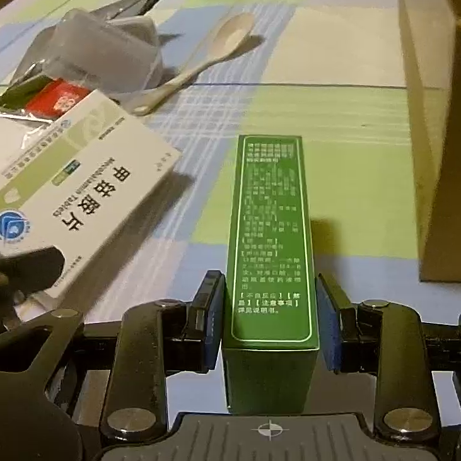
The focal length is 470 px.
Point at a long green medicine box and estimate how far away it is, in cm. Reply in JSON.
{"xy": [272, 336], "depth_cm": 11.6}
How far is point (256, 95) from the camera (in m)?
0.359
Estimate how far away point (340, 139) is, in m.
0.305
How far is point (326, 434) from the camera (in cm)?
5.5
